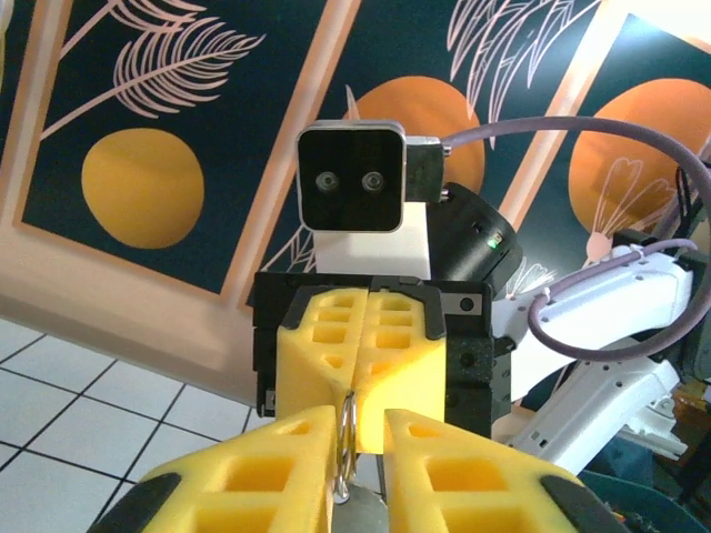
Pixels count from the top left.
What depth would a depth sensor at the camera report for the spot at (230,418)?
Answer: 60.0 cm.
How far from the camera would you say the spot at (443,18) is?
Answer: 60.1 cm.
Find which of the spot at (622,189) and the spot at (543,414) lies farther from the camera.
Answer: The spot at (622,189).
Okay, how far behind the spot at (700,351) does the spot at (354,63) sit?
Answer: 25.4 cm.
